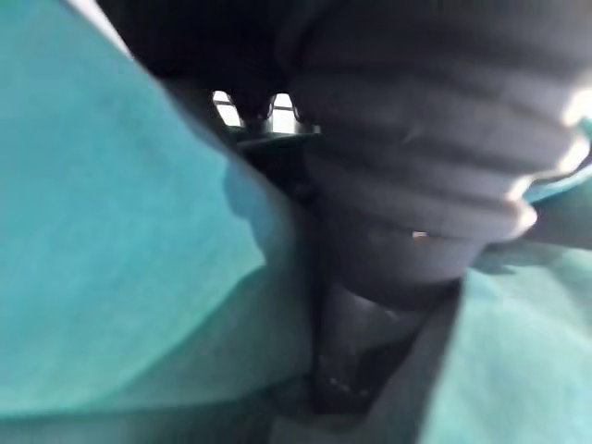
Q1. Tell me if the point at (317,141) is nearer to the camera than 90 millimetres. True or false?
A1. true

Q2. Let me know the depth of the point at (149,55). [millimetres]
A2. I'd estimate 118 millimetres.

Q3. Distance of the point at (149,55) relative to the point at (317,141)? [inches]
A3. 4.0 inches or so.

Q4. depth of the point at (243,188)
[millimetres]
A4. 61 millimetres.

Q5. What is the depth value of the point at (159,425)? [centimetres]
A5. The point at (159,425) sits about 5.3 centimetres away.

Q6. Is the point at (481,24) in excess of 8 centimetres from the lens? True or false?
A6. false

